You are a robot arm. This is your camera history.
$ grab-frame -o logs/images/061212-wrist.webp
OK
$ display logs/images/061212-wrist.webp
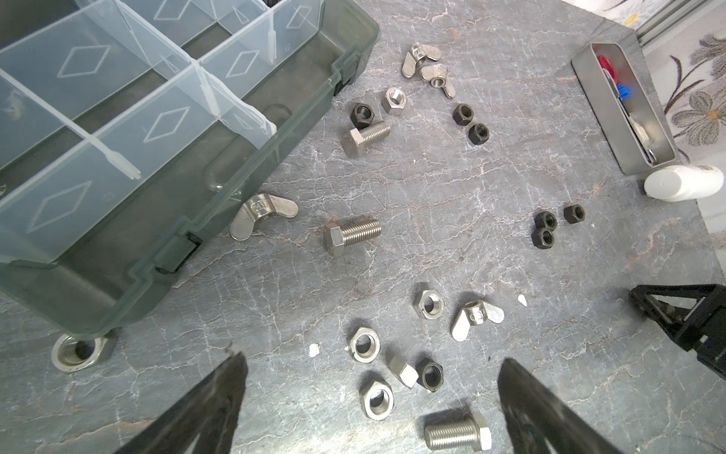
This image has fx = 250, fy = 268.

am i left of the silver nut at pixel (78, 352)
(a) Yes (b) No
(b) No
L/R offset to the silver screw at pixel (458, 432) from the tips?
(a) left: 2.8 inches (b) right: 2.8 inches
(b) right: 2.8 inches
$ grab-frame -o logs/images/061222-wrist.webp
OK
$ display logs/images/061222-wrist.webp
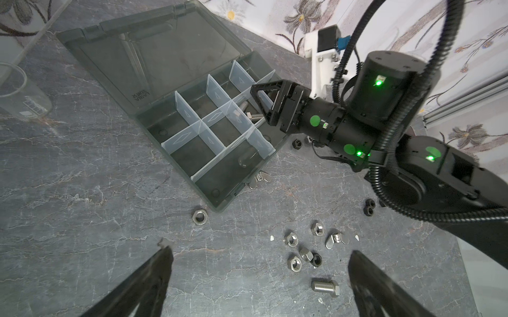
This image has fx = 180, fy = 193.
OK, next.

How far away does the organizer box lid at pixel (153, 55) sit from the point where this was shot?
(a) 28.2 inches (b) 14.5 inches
(b) 14.5 inches
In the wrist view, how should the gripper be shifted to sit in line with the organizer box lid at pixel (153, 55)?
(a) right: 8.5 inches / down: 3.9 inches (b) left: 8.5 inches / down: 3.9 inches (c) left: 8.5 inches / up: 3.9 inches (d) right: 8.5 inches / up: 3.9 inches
(c) left: 8.5 inches / up: 3.9 inches
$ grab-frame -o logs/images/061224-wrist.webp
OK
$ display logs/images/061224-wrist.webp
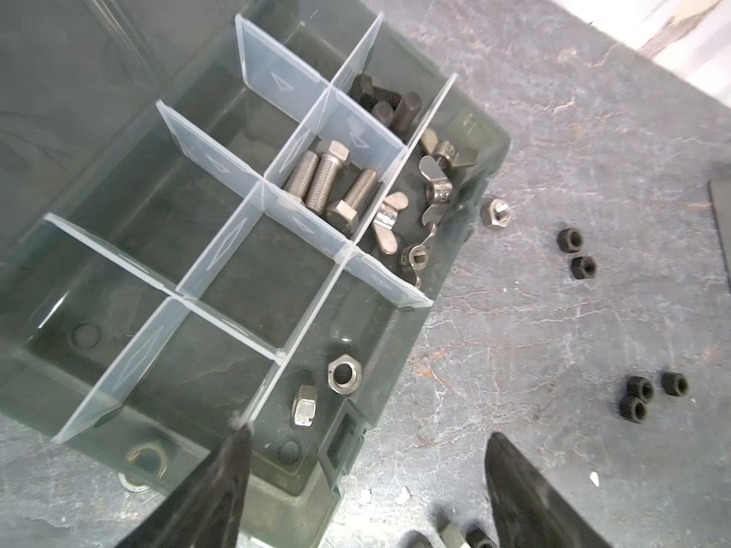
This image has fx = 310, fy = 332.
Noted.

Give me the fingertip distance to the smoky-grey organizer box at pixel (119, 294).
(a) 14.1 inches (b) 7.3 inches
(b) 7.3 inches
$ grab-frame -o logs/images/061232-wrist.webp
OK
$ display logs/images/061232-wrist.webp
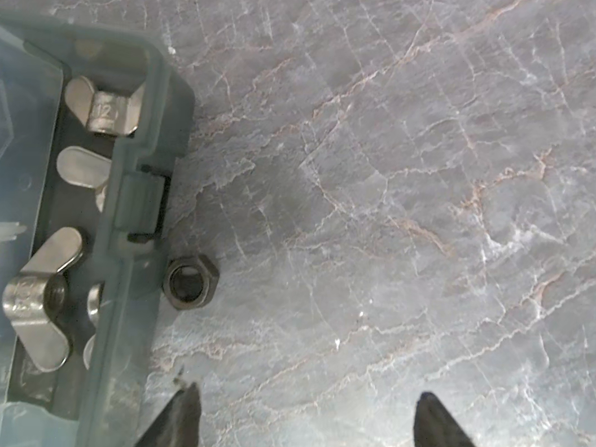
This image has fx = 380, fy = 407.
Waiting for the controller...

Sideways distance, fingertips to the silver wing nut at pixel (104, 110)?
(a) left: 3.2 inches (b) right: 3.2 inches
(a) left: 3.2 inches
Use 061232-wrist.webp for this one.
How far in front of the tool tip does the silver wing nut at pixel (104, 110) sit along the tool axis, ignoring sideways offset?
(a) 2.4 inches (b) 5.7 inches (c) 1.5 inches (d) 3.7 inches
(d) 3.7 inches
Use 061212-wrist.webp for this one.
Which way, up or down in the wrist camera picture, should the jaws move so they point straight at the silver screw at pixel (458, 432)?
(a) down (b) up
(a) down
